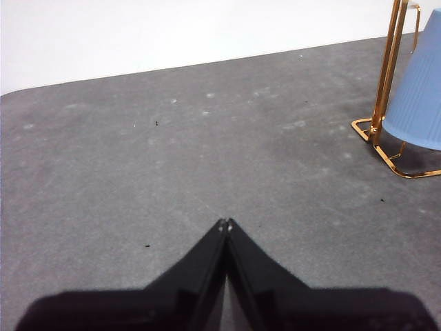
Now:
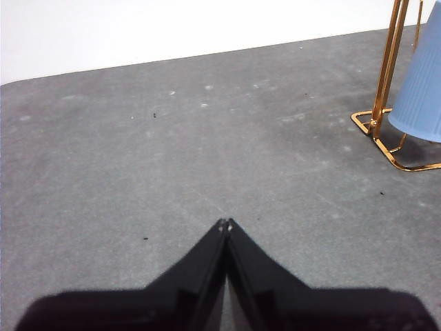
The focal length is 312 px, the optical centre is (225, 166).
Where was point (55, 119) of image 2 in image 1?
[58, 128]
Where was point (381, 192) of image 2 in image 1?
[381, 199]
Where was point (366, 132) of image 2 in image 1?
[366, 139]
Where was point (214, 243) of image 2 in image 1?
on the gripper
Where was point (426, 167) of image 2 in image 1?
[426, 174]
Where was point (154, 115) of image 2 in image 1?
[156, 123]
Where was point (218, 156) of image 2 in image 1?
[219, 164]
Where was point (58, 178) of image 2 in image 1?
[61, 186]
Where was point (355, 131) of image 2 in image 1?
[355, 138]
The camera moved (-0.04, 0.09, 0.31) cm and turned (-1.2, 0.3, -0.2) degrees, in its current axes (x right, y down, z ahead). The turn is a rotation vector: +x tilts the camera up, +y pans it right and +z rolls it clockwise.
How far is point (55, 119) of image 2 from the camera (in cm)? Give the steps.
Same point in image 1: (58, 128)
Lens distortion: small
Without the rotation = (58, 128) rotated by (1.2, -0.3, 0.2) degrees = (56, 121)
Disparity in y = 121 - 119 = 2 px, too small to triangulate
Depth by eye ≈ 48.9 cm
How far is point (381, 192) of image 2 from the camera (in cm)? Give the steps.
Same point in image 1: (381, 199)
Lens distortion: small
Without the rotation = (381, 199) rotated by (1.2, -0.3, 0.2) degrees = (379, 193)
Disparity in x = 379 - 381 = -2 px, too small to triangulate
Depth by eye ≈ 29.5 cm
